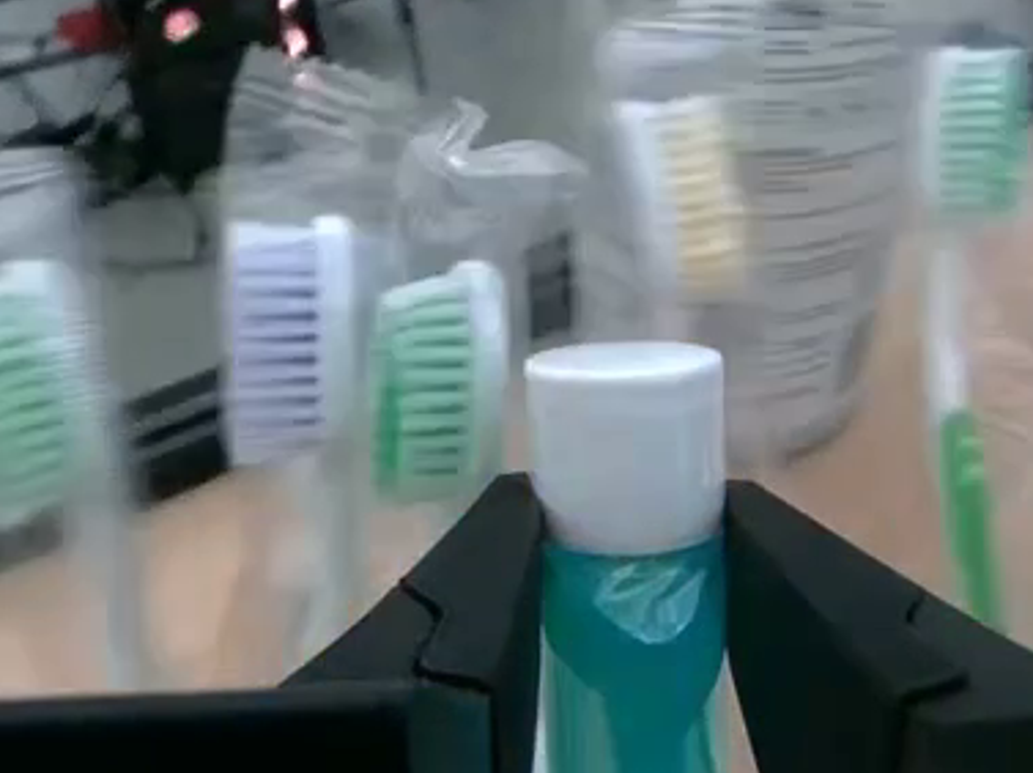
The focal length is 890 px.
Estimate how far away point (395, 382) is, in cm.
10.3
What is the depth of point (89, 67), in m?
2.39
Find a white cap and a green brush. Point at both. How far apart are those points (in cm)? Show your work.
White cap: at (628, 393), depth ≈ 9.3 cm
Green brush: at (439, 365), depth ≈ 10.3 cm
Offset in the image plane ≈ 2.1 cm
Depth offset = 10.3 - 9.3 = 1.0 cm
Distance = √(offset in the image plane² + depth offset²) = √(2.1² + 1.0²) = 2.3 cm
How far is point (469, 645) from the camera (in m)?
0.07
